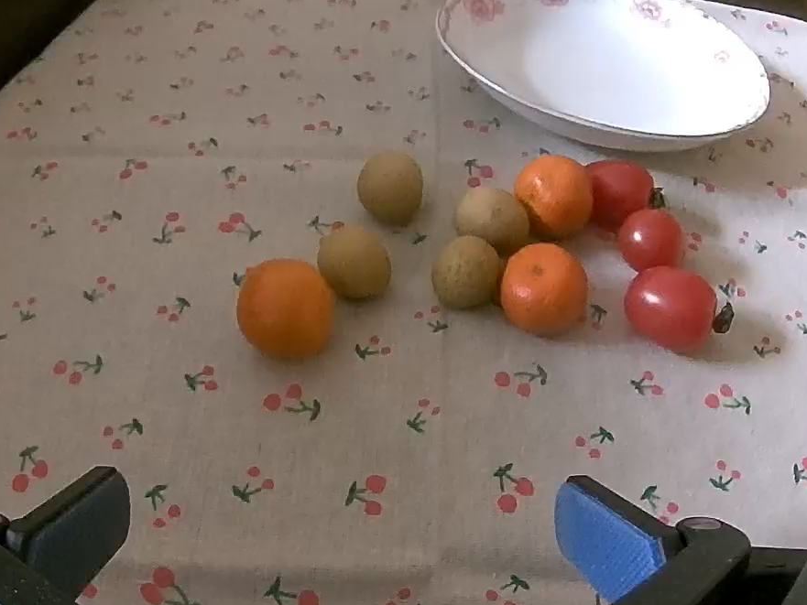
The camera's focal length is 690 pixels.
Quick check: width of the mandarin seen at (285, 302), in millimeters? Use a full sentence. The mandarin seen at (285, 302) is approximately 33mm in width.
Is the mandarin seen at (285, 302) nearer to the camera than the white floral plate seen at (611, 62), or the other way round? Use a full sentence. Comparing the white floral plate seen at (611, 62) and the mandarin seen at (285, 302), the smaller distance from the camera belongs to the mandarin.
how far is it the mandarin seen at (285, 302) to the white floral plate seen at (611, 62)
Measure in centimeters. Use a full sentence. The mandarin seen at (285, 302) and the white floral plate seen at (611, 62) sit about 26.7cm from each other.
